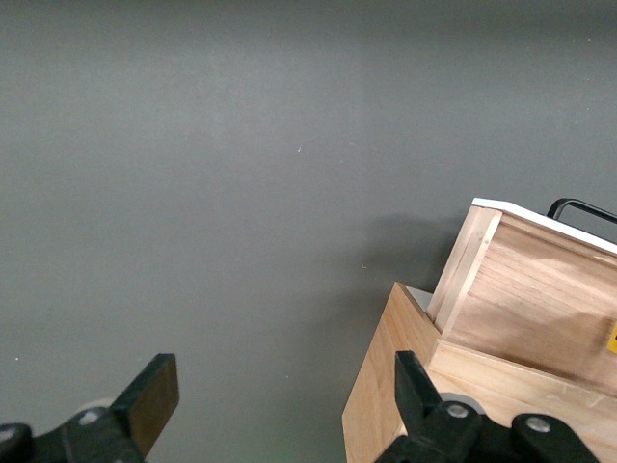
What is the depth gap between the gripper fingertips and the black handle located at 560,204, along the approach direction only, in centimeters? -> Estimated 26.2 centimeters.
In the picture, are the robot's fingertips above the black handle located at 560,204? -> No.
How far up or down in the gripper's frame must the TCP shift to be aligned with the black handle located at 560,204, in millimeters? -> Move 74 millimeters up.
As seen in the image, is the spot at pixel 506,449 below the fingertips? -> Yes.
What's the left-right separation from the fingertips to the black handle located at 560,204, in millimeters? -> 291 millimeters to the right, more or less.
